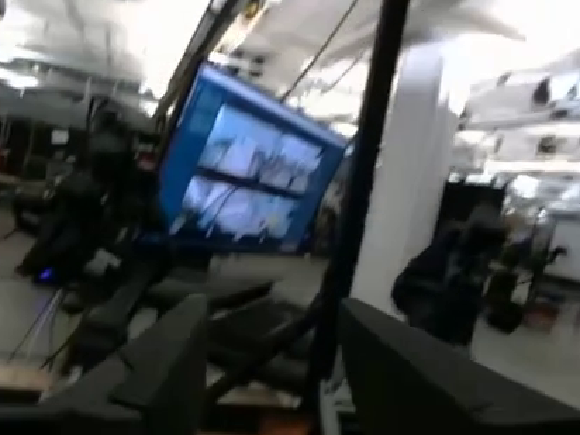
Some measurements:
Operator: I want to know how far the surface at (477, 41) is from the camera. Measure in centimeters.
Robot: 278.5 centimeters
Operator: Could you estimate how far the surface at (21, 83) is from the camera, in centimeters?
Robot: 391.8 centimeters
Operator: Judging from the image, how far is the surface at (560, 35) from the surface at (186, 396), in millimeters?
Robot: 3238 millimeters
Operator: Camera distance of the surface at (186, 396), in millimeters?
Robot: 80 millimeters
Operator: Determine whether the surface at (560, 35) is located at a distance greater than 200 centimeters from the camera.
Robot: yep
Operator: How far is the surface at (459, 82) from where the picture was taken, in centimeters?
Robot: 294.2 centimeters
